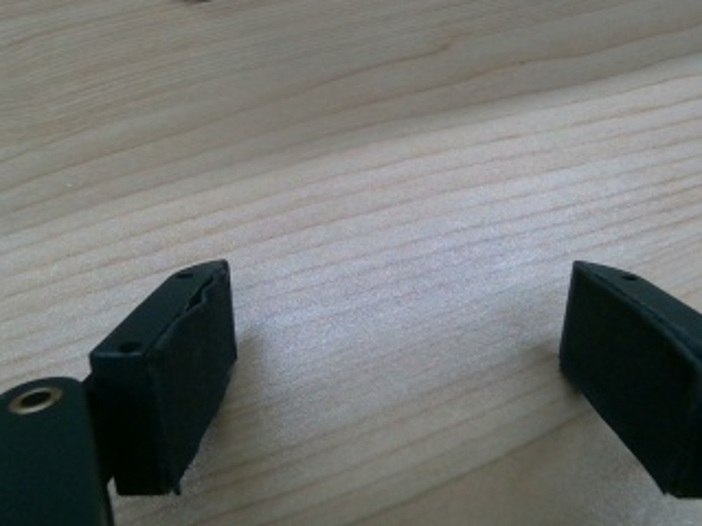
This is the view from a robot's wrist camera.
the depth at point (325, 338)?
Close to 108 mm.
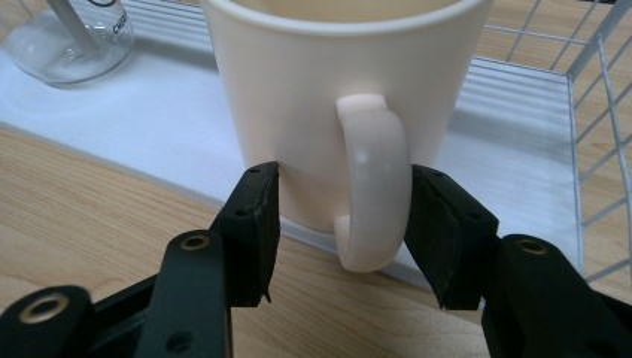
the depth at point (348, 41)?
Close to 72 mm.
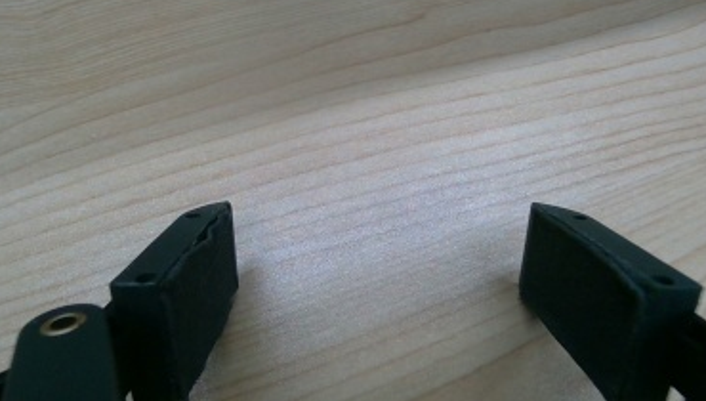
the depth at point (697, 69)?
Close to 147 mm.
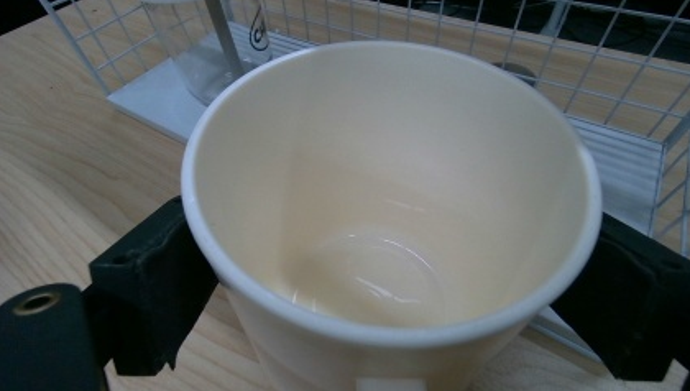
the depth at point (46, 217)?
Close to 246 mm.
